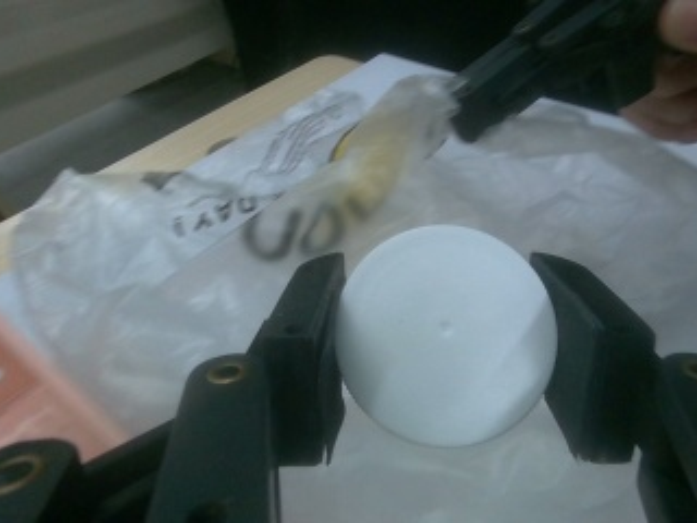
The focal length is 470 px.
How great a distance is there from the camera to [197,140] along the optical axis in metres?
0.539

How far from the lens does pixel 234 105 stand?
0.591 m

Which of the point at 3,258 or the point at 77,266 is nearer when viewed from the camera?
the point at 77,266

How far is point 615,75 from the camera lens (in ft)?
0.584

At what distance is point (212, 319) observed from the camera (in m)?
0.326

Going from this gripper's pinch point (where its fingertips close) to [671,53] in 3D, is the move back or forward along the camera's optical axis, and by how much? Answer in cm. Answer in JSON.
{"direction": "forward", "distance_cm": 6.7}

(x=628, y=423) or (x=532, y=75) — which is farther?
(x=532, y=75)

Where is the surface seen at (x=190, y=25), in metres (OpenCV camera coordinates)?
(-0.522, -0.789, 1.623)

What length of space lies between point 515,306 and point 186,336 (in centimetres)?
28.1

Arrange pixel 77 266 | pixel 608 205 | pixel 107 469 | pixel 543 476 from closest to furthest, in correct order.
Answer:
pixel 107 469 < pixel 543 476 < pixel 77 266 < pixel 608 205

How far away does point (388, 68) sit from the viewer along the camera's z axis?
22.88 inches

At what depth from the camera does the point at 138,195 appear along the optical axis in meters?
0.348

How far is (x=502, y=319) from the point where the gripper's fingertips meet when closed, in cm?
4.0

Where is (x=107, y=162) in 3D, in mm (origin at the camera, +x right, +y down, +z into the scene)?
(-793, -330, 1643)

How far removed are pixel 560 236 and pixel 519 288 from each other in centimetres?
31.8

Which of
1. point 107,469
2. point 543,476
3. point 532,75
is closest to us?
point 107,469

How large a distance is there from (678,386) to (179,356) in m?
0.294

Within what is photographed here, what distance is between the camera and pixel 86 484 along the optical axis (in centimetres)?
6.1

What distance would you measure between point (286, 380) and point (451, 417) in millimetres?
25

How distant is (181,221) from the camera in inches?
13.69

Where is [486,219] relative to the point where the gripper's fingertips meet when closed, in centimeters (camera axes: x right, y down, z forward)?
(9.0, -4.1, 25.5)

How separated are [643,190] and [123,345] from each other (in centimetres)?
42.3

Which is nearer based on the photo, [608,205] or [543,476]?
[543,476]

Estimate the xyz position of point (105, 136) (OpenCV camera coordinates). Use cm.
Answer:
(-85.1, -44.3, 174.7)

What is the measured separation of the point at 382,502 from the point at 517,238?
21.5 centimetres

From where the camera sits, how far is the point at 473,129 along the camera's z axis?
19.8cm

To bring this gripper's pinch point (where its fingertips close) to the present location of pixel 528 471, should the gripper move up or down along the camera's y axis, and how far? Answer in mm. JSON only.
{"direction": "down", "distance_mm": 105}
